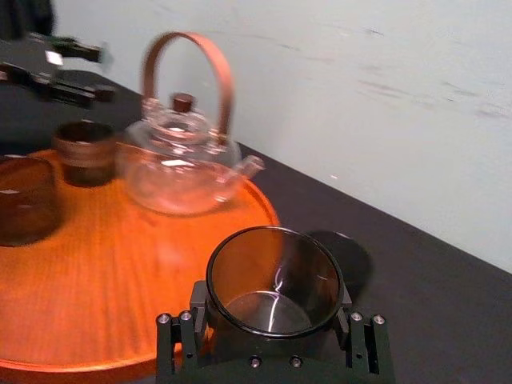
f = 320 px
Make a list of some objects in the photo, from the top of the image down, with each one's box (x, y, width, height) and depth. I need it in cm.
clear glass teapot: [118, 33, 145, 182], 32.6 cm
brown cup: [54, 120, 62, 66], 34.9 cm
orange wooden tray: [0, 150, 278, 233], 24.6 cm

